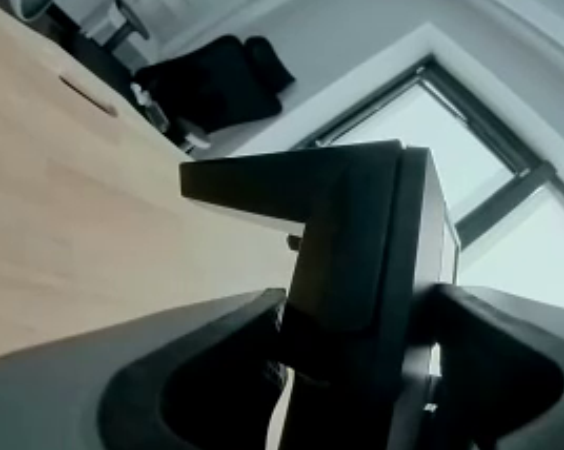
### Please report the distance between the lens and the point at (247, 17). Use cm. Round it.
150

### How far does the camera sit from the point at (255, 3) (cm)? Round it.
147

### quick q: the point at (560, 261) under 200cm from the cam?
yes

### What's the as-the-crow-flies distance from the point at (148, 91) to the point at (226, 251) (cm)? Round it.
105

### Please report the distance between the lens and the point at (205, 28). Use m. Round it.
1.57

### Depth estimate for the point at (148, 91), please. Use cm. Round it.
129

